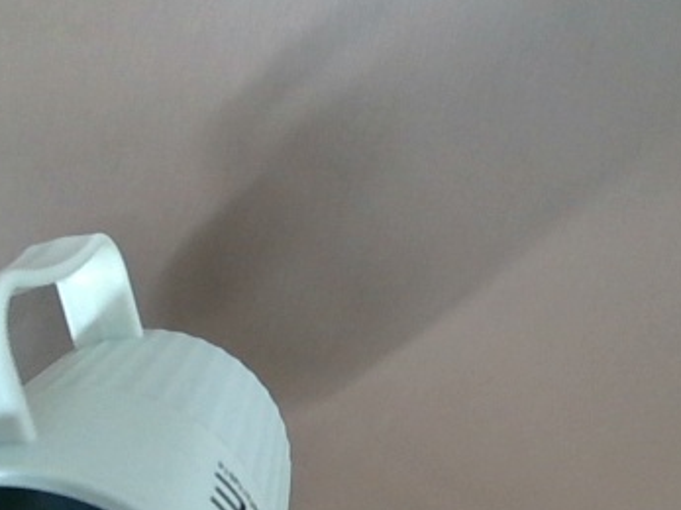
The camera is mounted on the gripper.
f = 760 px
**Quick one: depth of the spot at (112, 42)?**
Around 23.7 centimetres

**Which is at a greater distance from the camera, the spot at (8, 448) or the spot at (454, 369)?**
The spot at (454, 369)

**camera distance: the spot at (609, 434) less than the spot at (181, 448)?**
No

